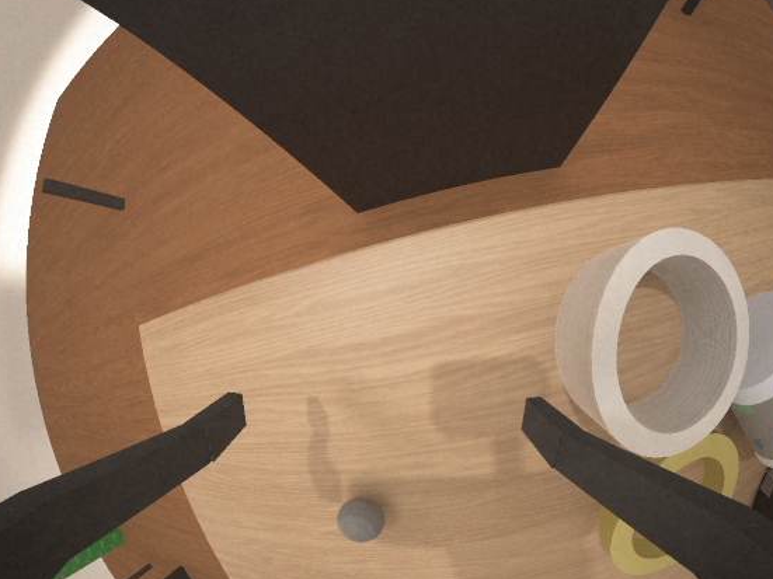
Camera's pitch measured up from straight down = 13°
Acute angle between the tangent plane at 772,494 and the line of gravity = 20°
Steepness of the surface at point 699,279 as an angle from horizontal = 90°
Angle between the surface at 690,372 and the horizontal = 90°
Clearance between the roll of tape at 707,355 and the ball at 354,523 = 4.8 inches
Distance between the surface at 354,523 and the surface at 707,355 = 8.2 inches
